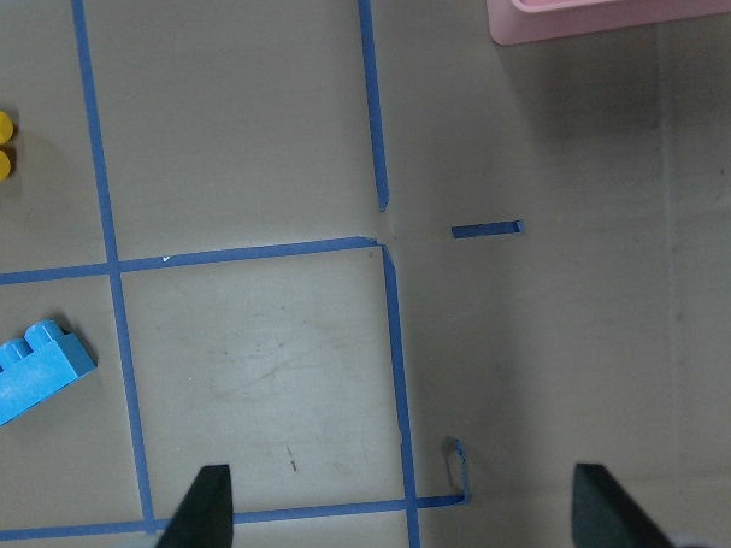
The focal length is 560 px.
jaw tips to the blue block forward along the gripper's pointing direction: 30.1 centimetres
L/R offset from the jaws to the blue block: Left by 29.3 centimetres
